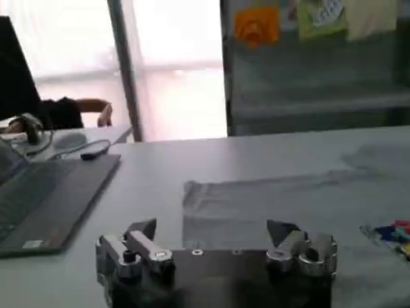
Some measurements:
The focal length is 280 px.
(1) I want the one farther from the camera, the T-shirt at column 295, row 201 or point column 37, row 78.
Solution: Point column 37, row 78.
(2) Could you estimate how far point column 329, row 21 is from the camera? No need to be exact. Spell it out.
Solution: One hundred fourteen centimetres.
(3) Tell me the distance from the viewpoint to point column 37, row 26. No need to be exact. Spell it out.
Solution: One hundred eighty-four centimetres.
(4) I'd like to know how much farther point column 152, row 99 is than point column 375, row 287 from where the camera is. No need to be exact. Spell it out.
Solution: One hundred sixty-four centimetres.
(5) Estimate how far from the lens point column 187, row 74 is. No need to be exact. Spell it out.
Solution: One hundred eighty-five centimetres.
